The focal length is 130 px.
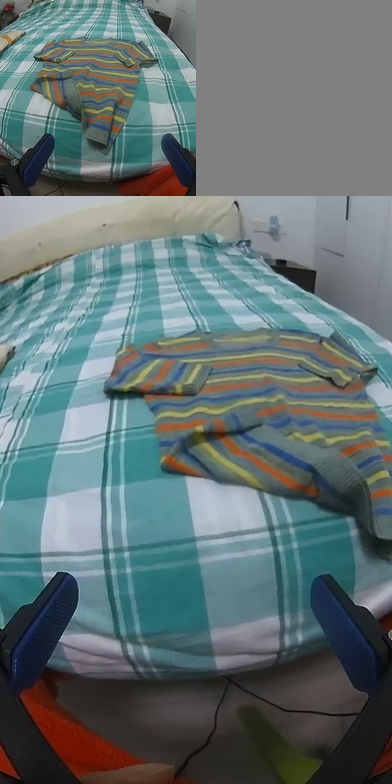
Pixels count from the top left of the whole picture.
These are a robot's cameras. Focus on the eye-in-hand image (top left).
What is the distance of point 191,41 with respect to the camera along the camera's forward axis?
1087 millimetres

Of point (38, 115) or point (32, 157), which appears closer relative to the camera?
point (32, 157)

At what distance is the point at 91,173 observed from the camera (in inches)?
11.84

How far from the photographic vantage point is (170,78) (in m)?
0.415

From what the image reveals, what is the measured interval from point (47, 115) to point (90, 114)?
0.122m

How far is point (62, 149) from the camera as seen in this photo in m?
0.306

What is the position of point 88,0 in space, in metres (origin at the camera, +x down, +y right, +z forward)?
(-1.180, -0.140, 1.183)

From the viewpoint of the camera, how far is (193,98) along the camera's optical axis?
34.7cm

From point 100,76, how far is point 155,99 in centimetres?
19.0

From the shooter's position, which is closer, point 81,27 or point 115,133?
point 115,133

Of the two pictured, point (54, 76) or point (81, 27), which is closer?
point (54, 76)

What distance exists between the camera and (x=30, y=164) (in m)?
0.069

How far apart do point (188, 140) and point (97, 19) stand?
100.3 centimetres

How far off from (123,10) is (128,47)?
97.3cm

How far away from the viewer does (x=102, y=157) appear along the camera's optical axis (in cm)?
30.0

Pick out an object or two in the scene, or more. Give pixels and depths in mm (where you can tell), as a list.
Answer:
- orange blanket (156, 192)
- bed (167, 100): 358 mm

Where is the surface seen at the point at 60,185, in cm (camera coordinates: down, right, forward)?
(52.5, -23.4, 60.0)

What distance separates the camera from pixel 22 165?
0.065 meters
